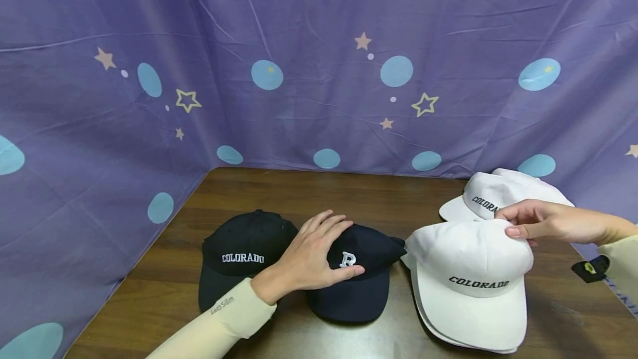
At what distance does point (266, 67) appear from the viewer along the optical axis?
53.0 cm

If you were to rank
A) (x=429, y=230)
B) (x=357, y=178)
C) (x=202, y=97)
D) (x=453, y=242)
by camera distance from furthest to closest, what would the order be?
1. (x=357, y=178)
2. (x=202, y=97)
3. (x=429, y=230)
4. (x=453, y=242)

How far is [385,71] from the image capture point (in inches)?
21.72

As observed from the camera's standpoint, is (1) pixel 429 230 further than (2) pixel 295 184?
No

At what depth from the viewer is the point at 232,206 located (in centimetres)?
65.7

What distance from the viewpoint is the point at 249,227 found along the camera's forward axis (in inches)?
17.88

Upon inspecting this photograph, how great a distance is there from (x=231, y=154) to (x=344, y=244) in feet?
1.66

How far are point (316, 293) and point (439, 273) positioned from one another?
22.9 cm

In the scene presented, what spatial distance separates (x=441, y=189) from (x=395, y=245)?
362mm

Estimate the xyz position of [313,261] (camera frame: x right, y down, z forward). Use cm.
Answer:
(-1.9, 14.2, 37.0)

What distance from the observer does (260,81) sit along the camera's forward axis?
55.7 cm

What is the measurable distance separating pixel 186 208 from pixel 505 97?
881 mm

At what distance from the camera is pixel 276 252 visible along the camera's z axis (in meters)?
0.47

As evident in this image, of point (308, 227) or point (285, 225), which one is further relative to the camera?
point (285, 225)

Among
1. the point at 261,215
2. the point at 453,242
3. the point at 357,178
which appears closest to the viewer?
the point at 453,242

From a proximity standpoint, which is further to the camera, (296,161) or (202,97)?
(296,161)

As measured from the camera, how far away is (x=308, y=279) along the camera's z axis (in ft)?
1.18

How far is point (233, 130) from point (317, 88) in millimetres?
292

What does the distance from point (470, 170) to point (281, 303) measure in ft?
2.19

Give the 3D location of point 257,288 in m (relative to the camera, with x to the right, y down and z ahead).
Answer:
(-0.100, 0.177, 0.347)

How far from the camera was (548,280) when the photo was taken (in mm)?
480

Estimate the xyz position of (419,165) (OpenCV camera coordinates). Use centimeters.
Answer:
(29.6, -5.0, 75.2)

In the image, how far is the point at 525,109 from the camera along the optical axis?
0.57 m
